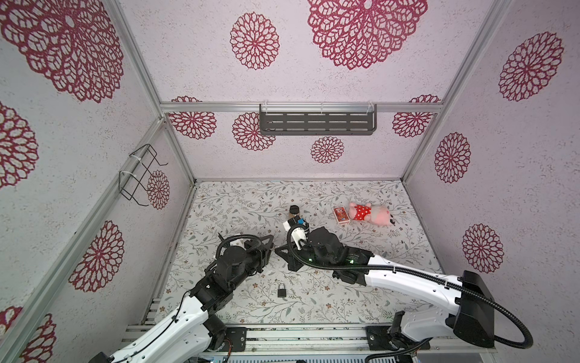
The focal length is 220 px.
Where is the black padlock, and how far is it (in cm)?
(281, 292), 85.0 cm
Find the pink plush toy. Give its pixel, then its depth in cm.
(380, 215), 100.8 cm
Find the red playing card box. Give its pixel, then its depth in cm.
(340, 213), 107.0 cm
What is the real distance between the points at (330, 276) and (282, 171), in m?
0.615
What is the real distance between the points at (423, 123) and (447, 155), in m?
0.186
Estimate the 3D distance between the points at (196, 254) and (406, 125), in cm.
110.5
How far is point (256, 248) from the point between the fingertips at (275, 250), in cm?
8.7
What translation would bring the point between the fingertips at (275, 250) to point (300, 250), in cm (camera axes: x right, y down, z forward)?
7.3, -1.6, -7.8
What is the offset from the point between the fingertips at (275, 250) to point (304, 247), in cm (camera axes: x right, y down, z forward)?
8.6, -2.4, -7.6
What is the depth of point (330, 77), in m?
0.875
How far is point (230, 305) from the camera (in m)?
0.825
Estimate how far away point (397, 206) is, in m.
1.128
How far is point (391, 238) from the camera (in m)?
1.010
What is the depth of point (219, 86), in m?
0.894
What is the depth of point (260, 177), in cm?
127.0
